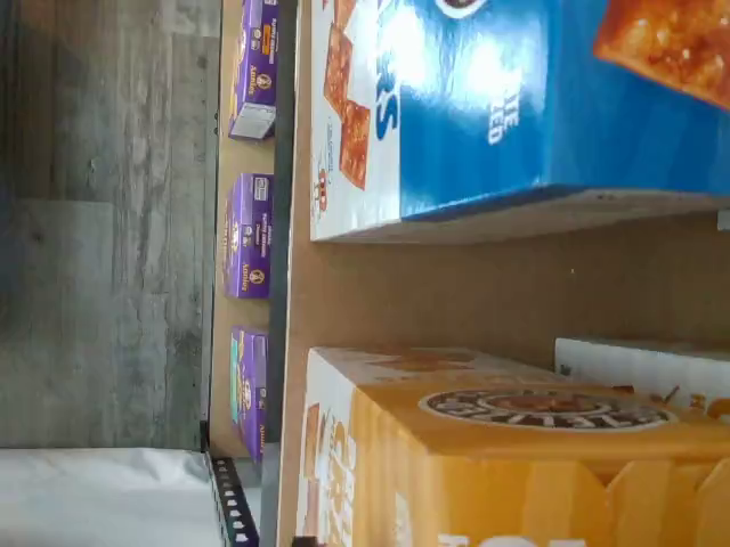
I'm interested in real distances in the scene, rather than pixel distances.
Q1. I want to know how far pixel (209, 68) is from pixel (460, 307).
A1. 80.0 cm

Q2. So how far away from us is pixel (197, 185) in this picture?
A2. 100.4 cm

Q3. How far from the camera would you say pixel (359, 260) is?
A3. 32.3 cm

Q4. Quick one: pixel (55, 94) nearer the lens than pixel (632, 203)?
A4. no

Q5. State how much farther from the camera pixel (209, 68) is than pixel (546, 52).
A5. 89.4 cm

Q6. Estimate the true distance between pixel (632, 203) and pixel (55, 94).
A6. 98.0 cm

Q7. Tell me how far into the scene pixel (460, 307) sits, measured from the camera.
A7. 33.7 cm

